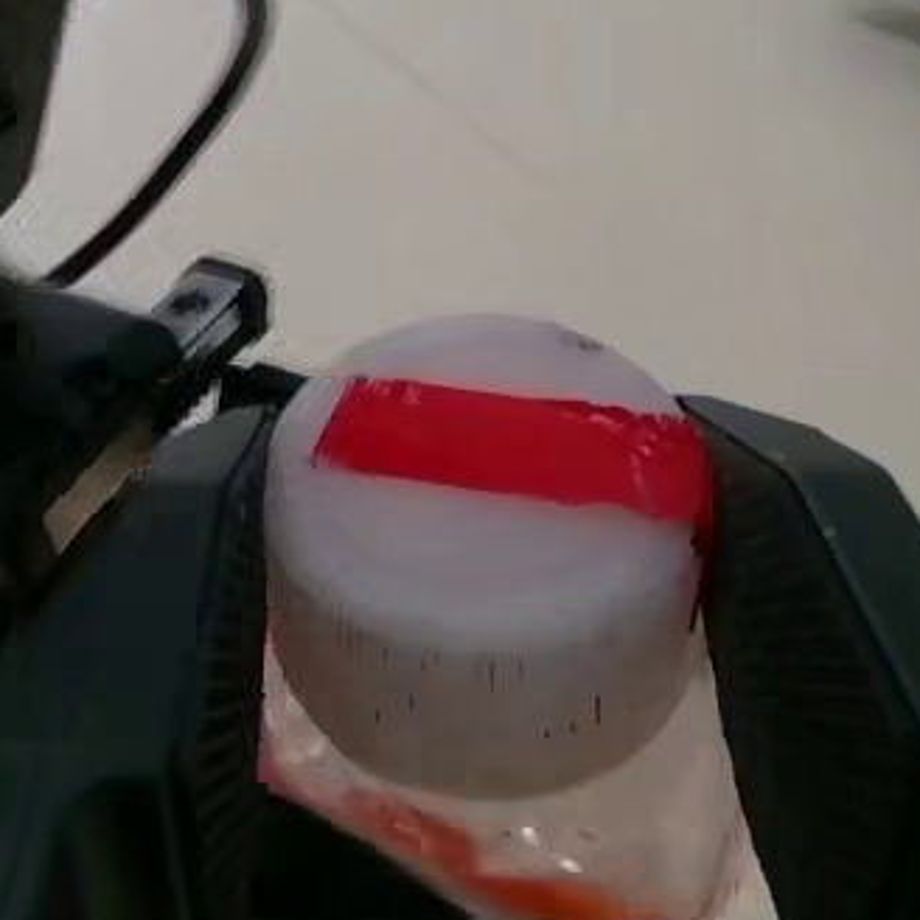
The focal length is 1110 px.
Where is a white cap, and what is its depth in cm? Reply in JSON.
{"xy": [483, 643], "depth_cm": 7.8}
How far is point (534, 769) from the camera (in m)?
0.084
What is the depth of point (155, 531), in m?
0.077
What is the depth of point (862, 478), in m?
0.078
